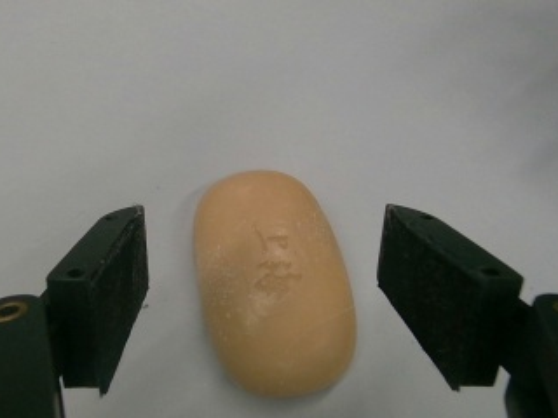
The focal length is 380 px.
Tell me the width of the soap bar in the real world. Roughly is fine. Answer in a sentence. -> In reality, the soap bar is 6 centimetres wide.
what depth is the soap bar at
Roughly is fine. Answer in a sentence. -> In this image, the depth of the soap bar is roughly 14 centimetres.
Check the length of the soap bar. Roughly is fine. Answer in a sentence. -> From one end to the other, the soap bar is roughly 9 centimetres.
